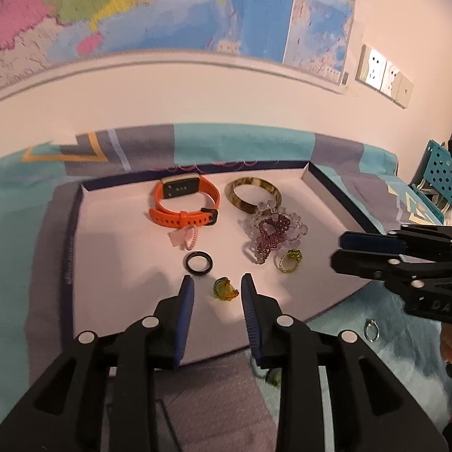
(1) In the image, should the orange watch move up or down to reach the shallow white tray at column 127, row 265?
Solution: down
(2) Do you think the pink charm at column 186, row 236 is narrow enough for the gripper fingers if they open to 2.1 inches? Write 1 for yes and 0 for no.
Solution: 1
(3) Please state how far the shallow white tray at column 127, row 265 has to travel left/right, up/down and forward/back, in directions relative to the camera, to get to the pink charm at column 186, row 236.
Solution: right 1.8 inches / up 0.9 inches / forward 1.0 inches
